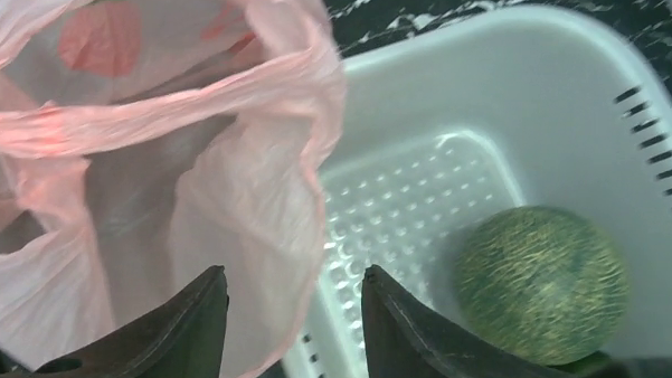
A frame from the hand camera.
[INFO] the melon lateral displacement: 6.4 in to the right.
